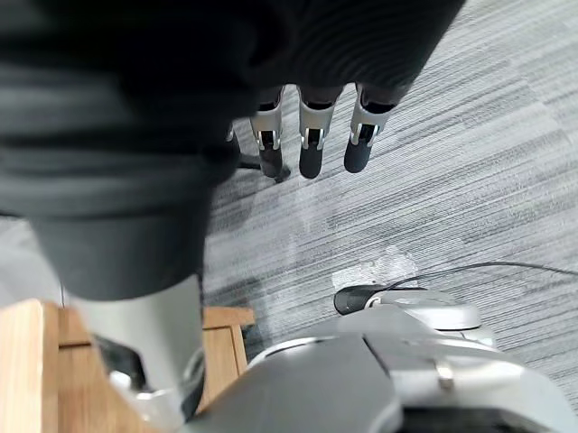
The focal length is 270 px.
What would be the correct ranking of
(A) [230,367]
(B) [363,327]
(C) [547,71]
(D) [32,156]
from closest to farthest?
(D) [32,156], (B) [363,327], (A) [230,367], (C) [547,71]

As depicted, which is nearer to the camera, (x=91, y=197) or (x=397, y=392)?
(x=91, y=197)

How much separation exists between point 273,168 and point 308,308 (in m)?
0.531

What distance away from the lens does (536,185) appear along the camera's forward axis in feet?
1.919

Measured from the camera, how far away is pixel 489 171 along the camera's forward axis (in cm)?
61.9

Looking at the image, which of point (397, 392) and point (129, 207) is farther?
point (397, 392)

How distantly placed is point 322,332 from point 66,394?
265mm

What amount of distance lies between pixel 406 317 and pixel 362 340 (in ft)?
0.262

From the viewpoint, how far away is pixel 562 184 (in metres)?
0.570

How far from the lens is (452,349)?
0.355 ft

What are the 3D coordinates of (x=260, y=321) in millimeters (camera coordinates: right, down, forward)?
(-53, 239, 689)

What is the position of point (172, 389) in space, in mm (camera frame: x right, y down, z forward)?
(-30, 45, 76)

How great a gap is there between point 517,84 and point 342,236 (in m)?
0.554

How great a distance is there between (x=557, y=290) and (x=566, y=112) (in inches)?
15.84

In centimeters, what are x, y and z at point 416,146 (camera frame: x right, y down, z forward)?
(33.8, -20.2, 68.2)

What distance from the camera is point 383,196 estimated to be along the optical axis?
0.677 m

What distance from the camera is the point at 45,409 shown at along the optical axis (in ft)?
0.755

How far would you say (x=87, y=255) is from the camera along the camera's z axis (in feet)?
0.176

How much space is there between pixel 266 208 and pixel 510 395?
0.691m

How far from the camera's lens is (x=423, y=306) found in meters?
0.330

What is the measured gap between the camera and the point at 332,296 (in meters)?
0.653

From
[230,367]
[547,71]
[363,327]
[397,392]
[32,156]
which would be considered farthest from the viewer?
[547,71]
